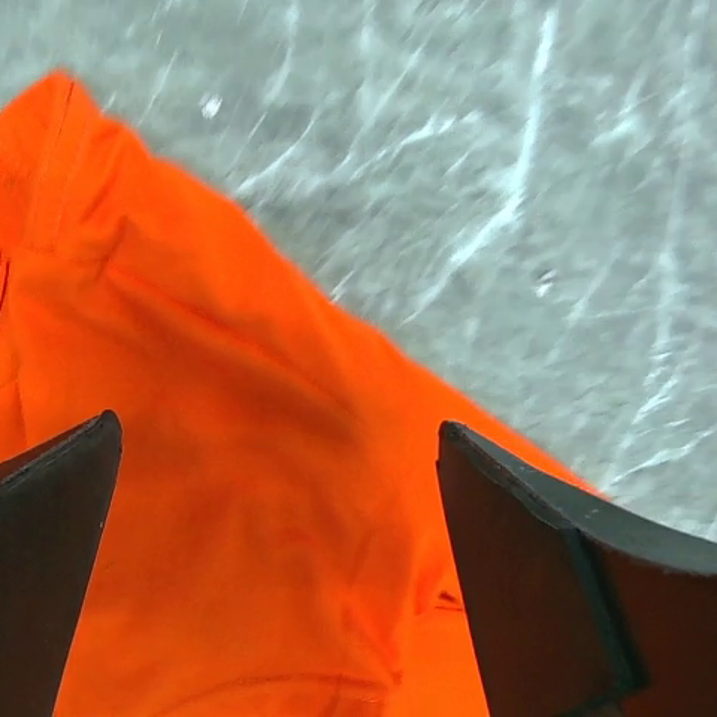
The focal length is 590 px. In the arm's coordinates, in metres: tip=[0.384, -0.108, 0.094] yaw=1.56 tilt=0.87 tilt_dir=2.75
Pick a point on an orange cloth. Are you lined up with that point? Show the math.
Orange cloth: at (274, 578)
Going straight down, the gripper lands at: (202, 391)
Error right in the image ≈ 0.030 m
Error up in the image ≈ -0.079 m
Image right, in the arm's axes = (cos(yaw), sin(yaw)) = (cos(1.56), sin(1.56)) = (0.011, 1.000)
Image up, in the arm's axes = (-sin(yaw), cos(yaw)) = (-1.000, 0.011)
Move = error right * image right + error up * image up = 0.030 * (0.011, 1.000) + (-0.079) * (-1.000, 0.011) = (0.079, 0.029) m
Goal = tip + move = (0.384, -0.108) + (0.079, 0.029) = (0.463, -0.079) m
Length of the move = sqrt(0.079^2 + 0.029^2) = 0.084 m
Lined up (within 0.02 m)? 0.084 >= 0.02, so no
